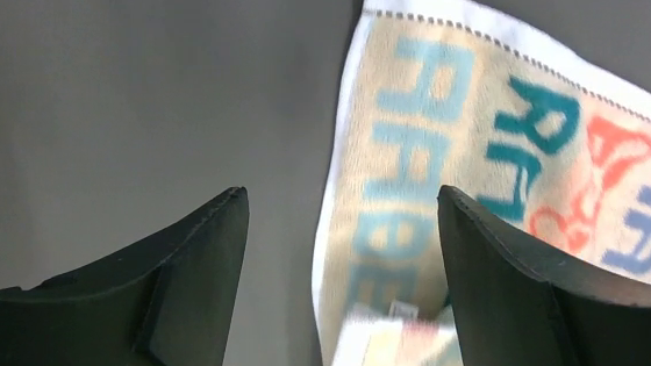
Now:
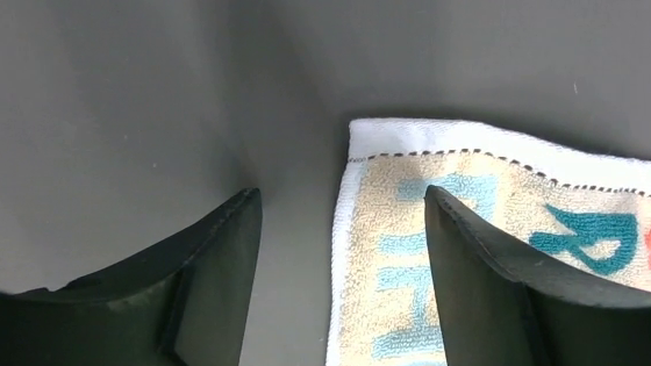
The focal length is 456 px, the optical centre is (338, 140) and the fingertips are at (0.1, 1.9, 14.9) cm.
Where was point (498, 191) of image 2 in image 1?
[473, 66]
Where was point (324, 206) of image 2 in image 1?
[338, 50]
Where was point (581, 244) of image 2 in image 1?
[535, 120]
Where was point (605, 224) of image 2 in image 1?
[554, 100]
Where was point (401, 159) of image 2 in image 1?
[401, 20]
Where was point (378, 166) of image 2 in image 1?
[383, 23]
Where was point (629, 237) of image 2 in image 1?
[573, 114]
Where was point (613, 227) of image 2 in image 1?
[560, 103]
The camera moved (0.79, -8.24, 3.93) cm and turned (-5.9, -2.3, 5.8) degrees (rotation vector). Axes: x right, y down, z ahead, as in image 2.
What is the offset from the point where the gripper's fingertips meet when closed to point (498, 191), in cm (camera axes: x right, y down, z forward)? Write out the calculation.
In image 1: (473, 66)
Lens distortion: small
Without the rotation = (473, 66) rotated by (5.9, 2.3, -5.8) degrees = (486, 1)
Shift in y = 1 - 191 = -190 px
Pixels from centre = 1 - 140 = -139 px
Depth = (focal length · move down - pixels from centre · move ahead) / shift = (456 · (-8.24) - (-139) · 3.93) / (-190) = (-3757.44 - (-546.27)) / (-190) = -3211.17 / (-190) = 16.9 cm
Right of the camera = (x - centre x) · depth / focal length = (498 - 338) · 16.9 / 456 = 5.9 cm
Down from the camera = (y - centre y) · depth / focal length = (191 - 140) · 16.9 / 456 = 1.9 cm
Offset = (right, down, depth) - fingertips = (5.9, 1.9, 16.9) - (0.1, 1.9, 14.9) = (5.8, 0.0, 2.0) cm
Would closing now pinch that exact spot? no
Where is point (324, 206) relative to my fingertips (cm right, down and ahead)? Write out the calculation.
In image 1: (338, 50)
Lens distortion: small
Without the rotation = (338, 50) rotated by (5.9, 2.3, -5.8) degrees = (345, 0)
Shift in y = 0 - 206 = -206 px
Pixels from centre = 0 - 140 = -140 px
Depth = (focal length · move down - pixels from centre · move ahead) / shift = (456 · (-8.24) - (-140) · 3.93) / (-206) = (-3757.44 - (-550.2)) / (-206) = -3207.24 / (-206) = 15.6 cm
Right of the camera = (x - centre x) · depth / focal length = (324 - 338) · 15.6 / 456 = -0.5 cm
Down from the camera = (y - centre y) · depth / focal length = (206 - 140) · 15.6 / 456 = 2.3 cm
Offset = (right, down, depth) - fingertips = (-0.5, 2.3, 15.6) - (0.1, 1.9, 14.9) = (-0.6, 0.4, 0.7) cm
Would closing now pinch that exact spot? yes
